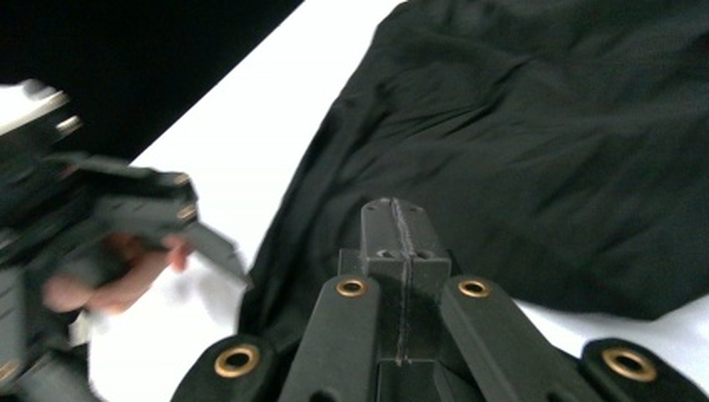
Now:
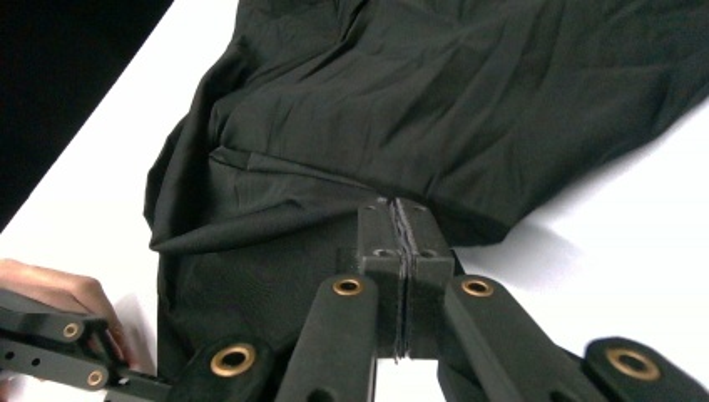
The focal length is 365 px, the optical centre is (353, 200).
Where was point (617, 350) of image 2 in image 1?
on the gripper
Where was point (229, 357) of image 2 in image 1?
on the gripper
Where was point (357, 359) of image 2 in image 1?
on the gripper
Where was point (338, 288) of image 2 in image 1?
on the gripper
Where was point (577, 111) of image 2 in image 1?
out of view
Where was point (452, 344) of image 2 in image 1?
on the gripper
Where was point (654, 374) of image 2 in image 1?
on the gripper
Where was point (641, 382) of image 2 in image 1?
on the gripper
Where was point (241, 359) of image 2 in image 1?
on the gripper
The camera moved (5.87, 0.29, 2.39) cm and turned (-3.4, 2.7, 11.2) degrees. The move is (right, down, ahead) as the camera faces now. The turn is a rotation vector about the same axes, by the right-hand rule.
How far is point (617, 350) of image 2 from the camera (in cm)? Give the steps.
Match in image 1: it moves with the camera, so can't triangulate
Estimated depth ≈ 5.5 cm
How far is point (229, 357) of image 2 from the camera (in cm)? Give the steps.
Match in image 1: it moves with the camera, so can't triangulate
Estimated depth ≈ 5.6 cm
